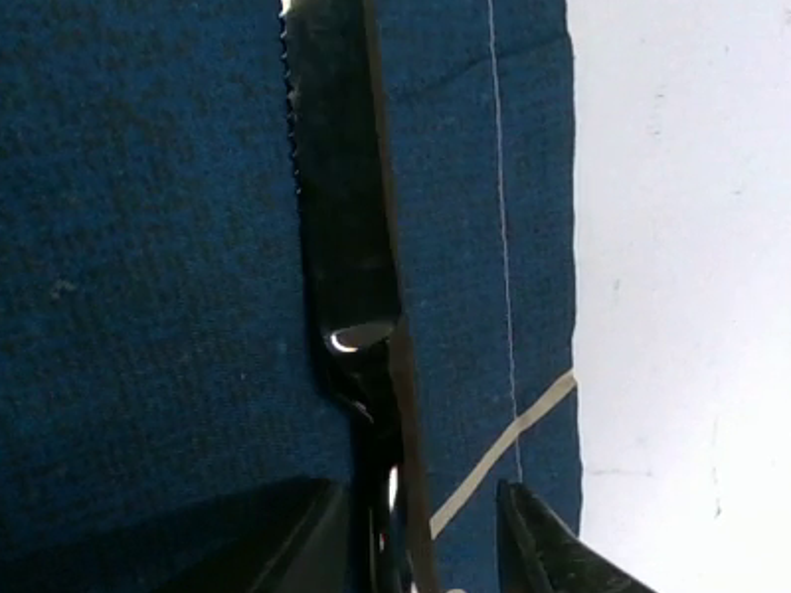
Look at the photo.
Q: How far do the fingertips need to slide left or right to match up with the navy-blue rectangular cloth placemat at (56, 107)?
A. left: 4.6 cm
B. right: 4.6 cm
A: A.
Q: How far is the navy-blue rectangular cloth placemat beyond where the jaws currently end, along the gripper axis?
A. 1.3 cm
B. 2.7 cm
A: A.
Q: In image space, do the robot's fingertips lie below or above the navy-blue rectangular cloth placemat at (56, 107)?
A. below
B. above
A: A.
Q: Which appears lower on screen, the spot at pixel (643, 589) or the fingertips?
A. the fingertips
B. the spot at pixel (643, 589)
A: B.
